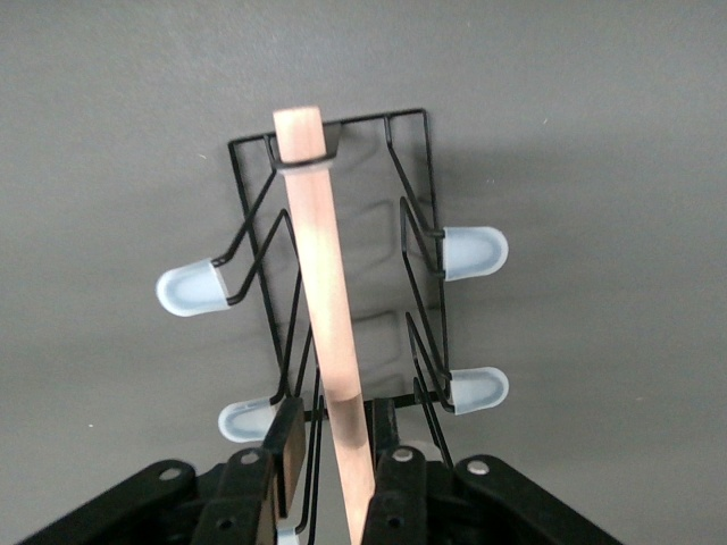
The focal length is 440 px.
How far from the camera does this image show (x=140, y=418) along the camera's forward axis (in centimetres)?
36.5

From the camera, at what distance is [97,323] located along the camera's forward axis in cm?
33.3

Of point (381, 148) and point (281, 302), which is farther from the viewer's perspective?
point (281, 302)

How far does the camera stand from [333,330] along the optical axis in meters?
0.160

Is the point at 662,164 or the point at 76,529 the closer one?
the point at 76,529

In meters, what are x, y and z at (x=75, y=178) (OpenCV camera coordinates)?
(-0.198, -0.067, 0.296)

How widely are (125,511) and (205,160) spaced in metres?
0.245

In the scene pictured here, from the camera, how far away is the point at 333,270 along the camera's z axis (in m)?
0.153

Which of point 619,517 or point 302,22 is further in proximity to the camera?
point 619,517

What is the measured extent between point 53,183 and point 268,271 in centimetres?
15.5

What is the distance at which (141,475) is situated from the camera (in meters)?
0.111

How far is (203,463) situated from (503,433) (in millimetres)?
264

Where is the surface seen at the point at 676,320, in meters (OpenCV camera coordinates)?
(0.251, 0.035, 0.353)

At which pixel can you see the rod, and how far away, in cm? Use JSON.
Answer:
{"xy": [326, 307], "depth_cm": 15.7}

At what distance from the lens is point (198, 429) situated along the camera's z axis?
1.218 ft

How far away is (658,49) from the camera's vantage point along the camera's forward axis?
0.282m

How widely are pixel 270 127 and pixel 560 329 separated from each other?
26.7 cm

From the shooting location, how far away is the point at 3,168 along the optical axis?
0.957ft

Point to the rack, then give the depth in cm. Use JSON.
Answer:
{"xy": [415, 204], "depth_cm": 30.5}
